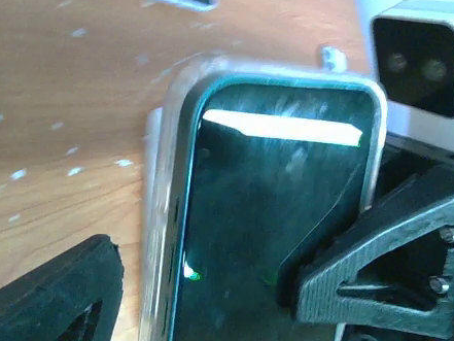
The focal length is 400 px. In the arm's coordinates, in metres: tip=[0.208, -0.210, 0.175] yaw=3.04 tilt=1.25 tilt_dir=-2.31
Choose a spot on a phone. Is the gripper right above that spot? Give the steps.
Phone: at (270, 169)
Where the gripper would land: (206, 263)
Gap right in the picture ~ 0.005 m
Gap up in the picture ~ 0.025 m
Picture right, in the arm's axes = (cos(yaw), sin(yaw)) = (cos(3.04), sin(3.04)) = (-0.995, 0.101)
Picture up, in the arm's axes = (-sin(yaw), cos(yaw)) = (-0.101, -0.995)
Move = gap right * picture right + gap up * picture up = 0.005 * (-0.995, 0.101) + 0.025 * (-0.101, -0.995) = (-0.008, -0.024) m
New position = tip + move = (0.208, -0.210) + (-0.008, -0.024) = (0.200, -0.234) m
Distance to move = sqrt((-0.008)**2 + (-0.024)**2) = 0.025 m
Lined up (within 0.02 m)? 0.025 >= 0.02, so no
